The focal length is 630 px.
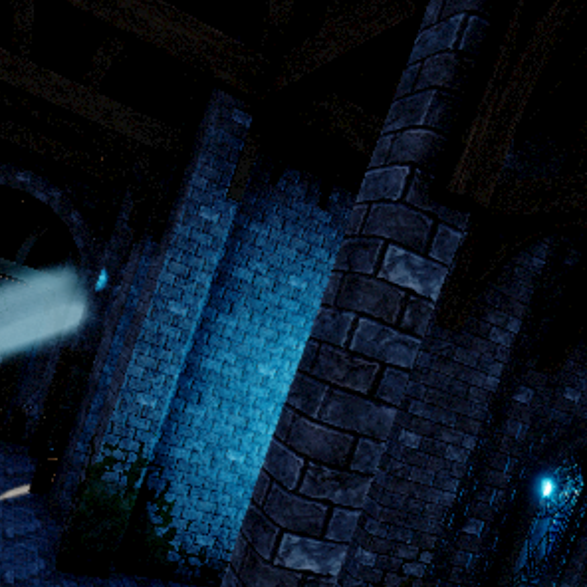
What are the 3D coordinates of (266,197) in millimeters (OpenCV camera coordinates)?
(-457, -1478, 10346)

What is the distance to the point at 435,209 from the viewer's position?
3489 millimetres

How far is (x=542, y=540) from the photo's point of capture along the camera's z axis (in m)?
9.88

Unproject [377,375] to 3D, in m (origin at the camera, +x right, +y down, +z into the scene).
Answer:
(0.45, 0.46, 3.43)

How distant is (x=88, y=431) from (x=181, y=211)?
4.45 metres

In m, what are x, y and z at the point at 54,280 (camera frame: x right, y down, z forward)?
(-6.89, -0.32, 17.92)

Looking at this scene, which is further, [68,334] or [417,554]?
[68,334]

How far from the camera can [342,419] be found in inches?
132

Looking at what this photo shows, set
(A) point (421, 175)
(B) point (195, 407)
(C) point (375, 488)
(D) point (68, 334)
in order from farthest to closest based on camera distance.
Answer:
1. (D) point (68, 334)
2. (B) point (195, 407)
3. (C) point (375, 488)
4. (A) point (421, 175)

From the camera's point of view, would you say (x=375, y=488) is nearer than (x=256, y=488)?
No

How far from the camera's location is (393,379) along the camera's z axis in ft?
11.4

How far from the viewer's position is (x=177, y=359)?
9622 mm

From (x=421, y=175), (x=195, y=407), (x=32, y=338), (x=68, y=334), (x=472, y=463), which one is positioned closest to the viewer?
(x=421, y=175)

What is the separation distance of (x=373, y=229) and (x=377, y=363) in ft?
2.36

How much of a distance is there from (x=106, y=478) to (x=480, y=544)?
556 cm

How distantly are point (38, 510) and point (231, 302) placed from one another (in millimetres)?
5402

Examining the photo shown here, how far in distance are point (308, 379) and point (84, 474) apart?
724cm

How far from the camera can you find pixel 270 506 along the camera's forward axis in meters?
3.41

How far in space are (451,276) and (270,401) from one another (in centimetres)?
405

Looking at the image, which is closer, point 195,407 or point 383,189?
point 383,189

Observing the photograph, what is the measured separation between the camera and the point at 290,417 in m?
3.56

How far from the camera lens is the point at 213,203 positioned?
9.69 metres

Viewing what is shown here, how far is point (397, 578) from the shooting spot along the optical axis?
7701 millimetres
